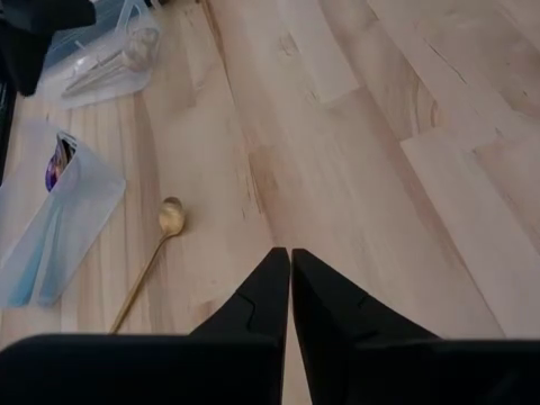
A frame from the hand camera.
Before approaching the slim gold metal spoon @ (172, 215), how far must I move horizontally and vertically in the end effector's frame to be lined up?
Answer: 0.102 meters left and 0.082 meters down
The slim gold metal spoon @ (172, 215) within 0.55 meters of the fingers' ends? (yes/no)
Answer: yes
